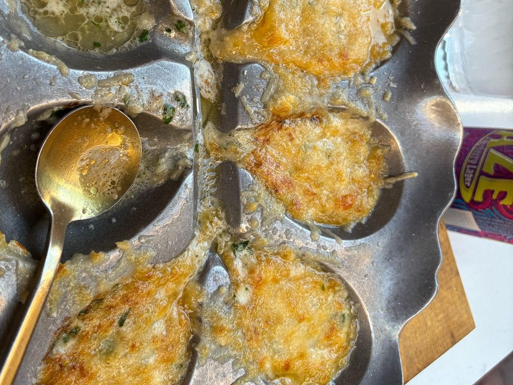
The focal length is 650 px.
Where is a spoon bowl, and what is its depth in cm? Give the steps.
Pixel: (88, 161)
Edge pixels: (51, 211), (123, 112)
Size in pixels = sqrt((123 - 51)^2 + (211 - 112)^2) = 122 px
Actual size: about 4.6 cm
Depth = focal length * actual size / size in pixels = 650 * 4.6 / 122 = 24.5 cm
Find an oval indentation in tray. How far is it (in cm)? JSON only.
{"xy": [83, 233], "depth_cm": 25.9}
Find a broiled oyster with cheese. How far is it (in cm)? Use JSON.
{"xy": [118, 362], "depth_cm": 24.3}
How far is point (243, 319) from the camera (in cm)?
26.4
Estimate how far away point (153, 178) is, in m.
0.267
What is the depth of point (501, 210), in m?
0.301
